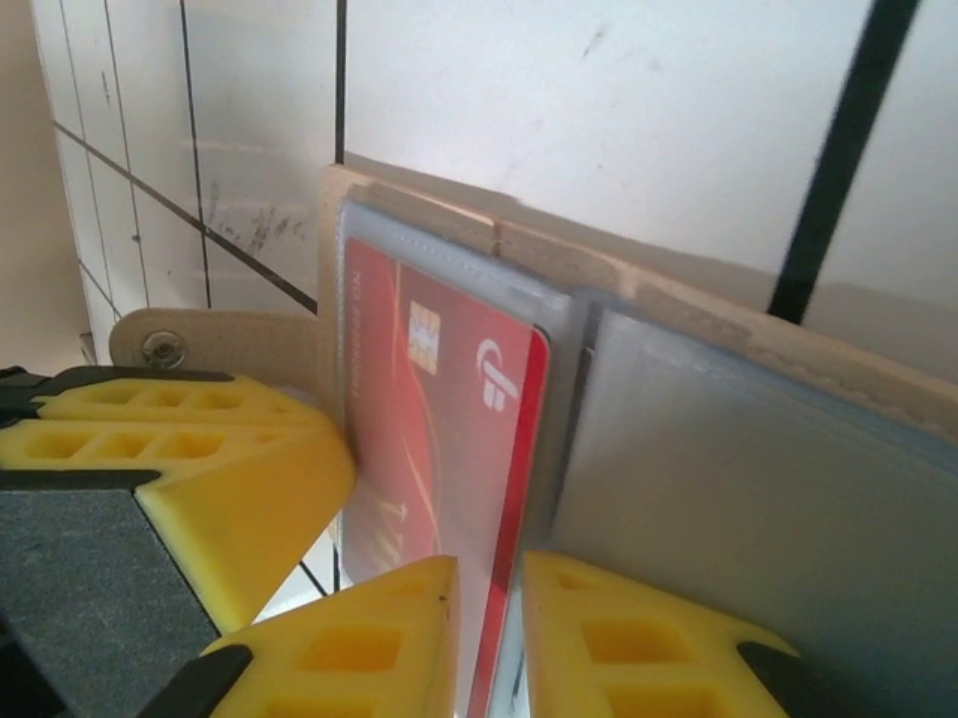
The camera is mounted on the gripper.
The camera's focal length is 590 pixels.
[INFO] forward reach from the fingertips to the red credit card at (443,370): 0.02 meters
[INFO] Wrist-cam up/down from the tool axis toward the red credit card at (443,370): up
